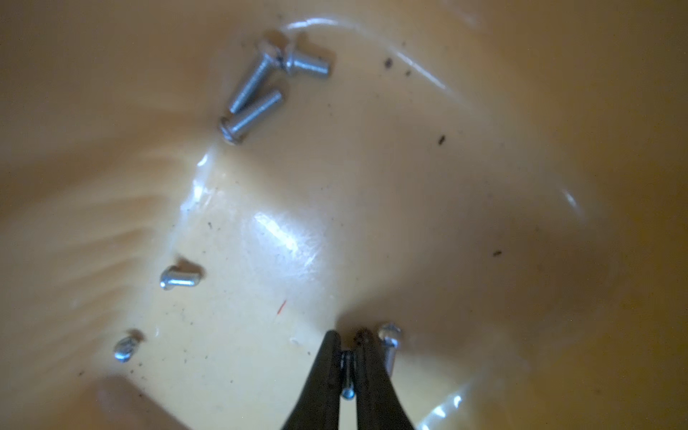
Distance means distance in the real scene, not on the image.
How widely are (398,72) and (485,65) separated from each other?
0.026 meters

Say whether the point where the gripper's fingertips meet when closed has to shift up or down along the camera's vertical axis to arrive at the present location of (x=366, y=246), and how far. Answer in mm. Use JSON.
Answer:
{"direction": "up", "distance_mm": 38}

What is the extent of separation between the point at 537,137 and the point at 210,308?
0.455ft

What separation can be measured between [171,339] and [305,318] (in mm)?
67

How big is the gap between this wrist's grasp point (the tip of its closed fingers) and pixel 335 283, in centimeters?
2.4

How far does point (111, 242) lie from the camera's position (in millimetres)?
83

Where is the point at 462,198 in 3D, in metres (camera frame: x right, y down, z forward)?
(0.041, -0.004, 0.084)

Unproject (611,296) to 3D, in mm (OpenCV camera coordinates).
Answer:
(94, 28, 85)

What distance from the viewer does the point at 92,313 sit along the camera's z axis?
0.097 metres

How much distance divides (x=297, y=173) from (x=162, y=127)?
42 millimetres

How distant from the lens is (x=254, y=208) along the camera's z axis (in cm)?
9.2

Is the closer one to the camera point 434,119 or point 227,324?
point 434,119

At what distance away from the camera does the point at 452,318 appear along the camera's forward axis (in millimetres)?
96

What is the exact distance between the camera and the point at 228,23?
0.070 metres

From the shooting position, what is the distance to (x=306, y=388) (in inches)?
2.65

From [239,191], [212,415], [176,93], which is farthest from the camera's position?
[212,415]

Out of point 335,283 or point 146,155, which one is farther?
point 335,283

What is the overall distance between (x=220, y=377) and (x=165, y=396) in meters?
0.036

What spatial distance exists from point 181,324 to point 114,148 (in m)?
0.079

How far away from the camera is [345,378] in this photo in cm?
9.1

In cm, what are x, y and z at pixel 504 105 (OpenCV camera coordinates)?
(5.0, -3.1, 7.5)

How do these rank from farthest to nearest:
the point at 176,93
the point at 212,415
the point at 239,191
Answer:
1. the point at 212,415
2. the point at 239,191
3. the point at 176,93

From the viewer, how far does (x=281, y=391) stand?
0.116 m

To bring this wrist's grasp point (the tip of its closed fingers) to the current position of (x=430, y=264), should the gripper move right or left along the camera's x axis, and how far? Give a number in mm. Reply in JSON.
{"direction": "right", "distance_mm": 32}

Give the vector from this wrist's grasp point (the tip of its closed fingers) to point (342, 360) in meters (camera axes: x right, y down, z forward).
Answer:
(-0.001, 0.003, -0.001)

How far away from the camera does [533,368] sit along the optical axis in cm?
9.4

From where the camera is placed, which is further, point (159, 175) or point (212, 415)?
point (212, 415)
